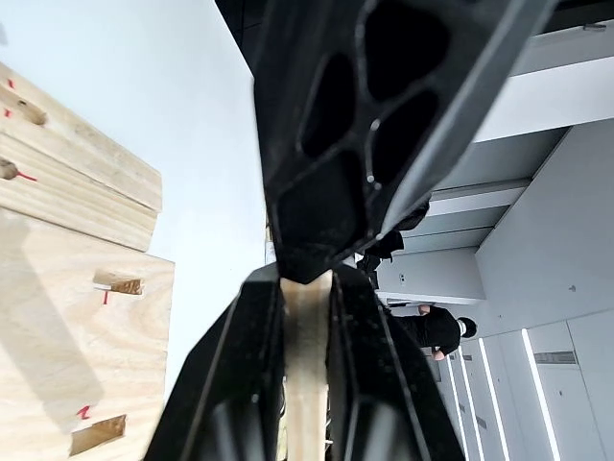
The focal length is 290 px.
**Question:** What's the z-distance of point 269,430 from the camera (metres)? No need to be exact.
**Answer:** 0.06 metres

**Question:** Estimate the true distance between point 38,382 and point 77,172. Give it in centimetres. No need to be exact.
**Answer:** 12 centimetres

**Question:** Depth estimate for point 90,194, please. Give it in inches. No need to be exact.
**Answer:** 7 inches

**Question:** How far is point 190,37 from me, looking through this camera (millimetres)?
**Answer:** 355 millimetres

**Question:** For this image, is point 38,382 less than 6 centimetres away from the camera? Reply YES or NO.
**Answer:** NO

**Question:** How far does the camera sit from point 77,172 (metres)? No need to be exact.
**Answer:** 0.18 metres

